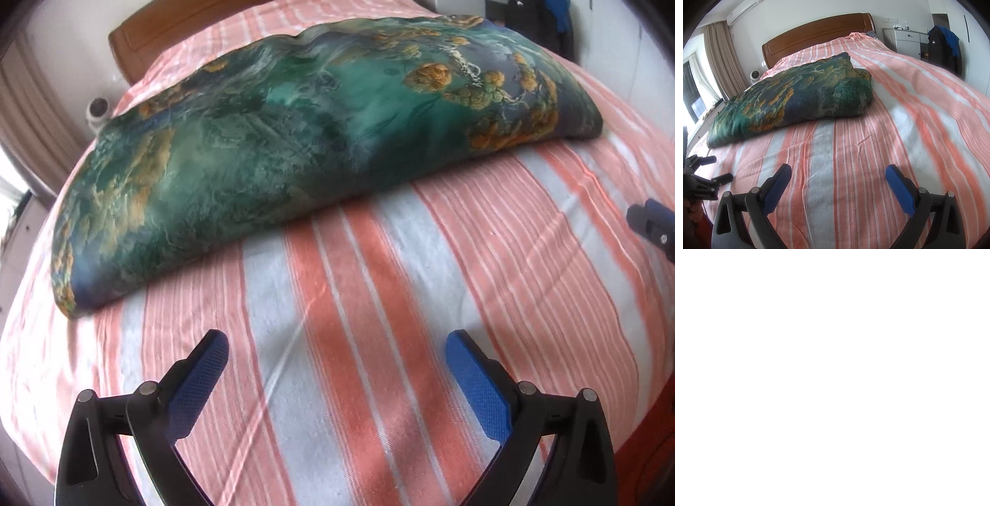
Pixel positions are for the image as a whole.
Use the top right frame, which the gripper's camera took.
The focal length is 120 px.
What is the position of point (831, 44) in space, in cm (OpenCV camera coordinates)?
(-7.5, -114.1, 123.6)

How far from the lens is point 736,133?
18.8cm

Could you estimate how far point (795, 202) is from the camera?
9.9cm

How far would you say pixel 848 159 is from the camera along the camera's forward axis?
0.124 metres

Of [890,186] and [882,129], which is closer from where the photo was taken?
[890,186]

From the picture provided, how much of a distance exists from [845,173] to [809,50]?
163.9cm

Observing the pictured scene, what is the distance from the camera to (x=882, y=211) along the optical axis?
0.078 metres

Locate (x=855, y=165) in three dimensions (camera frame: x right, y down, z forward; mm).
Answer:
(19, 35, 117)

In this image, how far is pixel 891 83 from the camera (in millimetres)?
249

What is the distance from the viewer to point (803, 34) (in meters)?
1.267

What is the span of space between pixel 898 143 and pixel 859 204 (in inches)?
3.11

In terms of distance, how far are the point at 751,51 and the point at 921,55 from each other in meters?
2.977

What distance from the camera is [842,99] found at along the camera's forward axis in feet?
0.530

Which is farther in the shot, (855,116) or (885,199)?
(855,116)

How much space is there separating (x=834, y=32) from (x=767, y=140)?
1811mm

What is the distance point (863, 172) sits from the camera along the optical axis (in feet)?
0.360

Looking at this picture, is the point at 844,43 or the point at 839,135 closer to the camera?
the point at 839,135

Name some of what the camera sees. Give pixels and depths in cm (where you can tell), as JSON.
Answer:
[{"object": "dark jacket", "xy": [944, 49]}, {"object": "wooden headboard", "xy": [817, 36], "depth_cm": 129.6}, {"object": "bedspread", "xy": [913, 118], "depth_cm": 14.0}]
